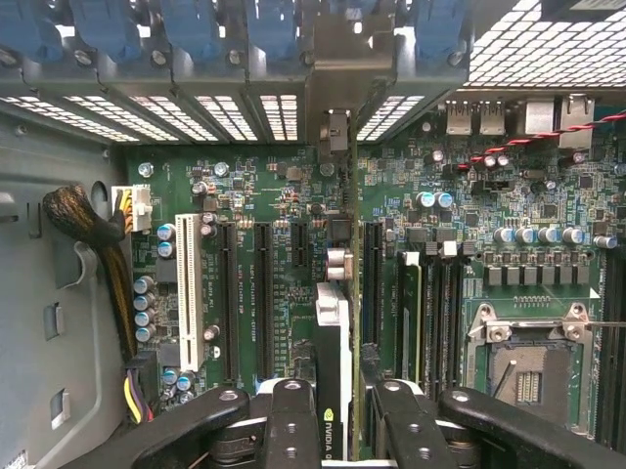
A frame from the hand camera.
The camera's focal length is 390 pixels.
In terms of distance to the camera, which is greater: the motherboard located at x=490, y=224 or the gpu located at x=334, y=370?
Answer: the motherboard
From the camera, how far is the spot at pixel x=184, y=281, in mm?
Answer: around 206 mm
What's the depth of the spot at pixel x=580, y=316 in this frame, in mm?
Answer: around 225 mm
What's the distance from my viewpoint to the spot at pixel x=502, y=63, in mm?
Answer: around 148 mm
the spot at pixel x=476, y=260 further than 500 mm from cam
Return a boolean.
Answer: false
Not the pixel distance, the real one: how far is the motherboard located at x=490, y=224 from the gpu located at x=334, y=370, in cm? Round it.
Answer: around 14 cm
